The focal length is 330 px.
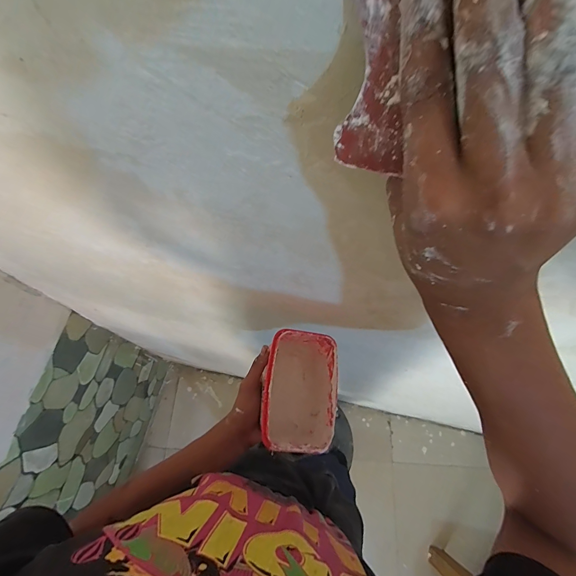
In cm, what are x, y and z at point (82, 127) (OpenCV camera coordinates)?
(-16.1, -12.5, 25.8)

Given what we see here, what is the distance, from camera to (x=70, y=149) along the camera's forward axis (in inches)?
11.34

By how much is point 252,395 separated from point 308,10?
0.447 m

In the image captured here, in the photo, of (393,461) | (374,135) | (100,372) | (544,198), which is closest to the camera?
(544,198)

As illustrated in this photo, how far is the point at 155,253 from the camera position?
0.463 metres

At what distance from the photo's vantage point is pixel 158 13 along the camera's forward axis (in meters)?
0.168

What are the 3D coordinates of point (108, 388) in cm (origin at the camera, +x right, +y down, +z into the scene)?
(-70.9, 39.6, 129.7)

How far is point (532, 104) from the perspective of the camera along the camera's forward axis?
0.372ft

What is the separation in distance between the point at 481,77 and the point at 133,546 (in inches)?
13.89

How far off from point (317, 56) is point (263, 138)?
0.223 ft

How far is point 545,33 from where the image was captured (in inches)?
4.23

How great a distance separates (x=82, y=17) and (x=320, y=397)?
0.488 meters

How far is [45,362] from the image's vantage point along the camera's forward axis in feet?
3.073

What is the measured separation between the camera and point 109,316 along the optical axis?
1184 millimetres

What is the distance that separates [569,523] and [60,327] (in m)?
1.142

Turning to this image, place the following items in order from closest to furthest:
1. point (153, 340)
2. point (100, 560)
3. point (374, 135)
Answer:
1. point (374, 135)
2. point (100, 560)
3. point (153, 340)

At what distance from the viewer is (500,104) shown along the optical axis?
0.114 m

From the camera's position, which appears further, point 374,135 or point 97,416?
point 97,416

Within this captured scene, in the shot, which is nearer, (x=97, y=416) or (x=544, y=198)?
(x=544, y=198)

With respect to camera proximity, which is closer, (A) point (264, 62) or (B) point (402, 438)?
(A) point (264, 62)

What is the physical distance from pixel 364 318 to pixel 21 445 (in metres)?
1.012

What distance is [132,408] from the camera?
1549 mm

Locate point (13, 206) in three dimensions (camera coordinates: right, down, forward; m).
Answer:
(-0.352, -0.104, 0.421)
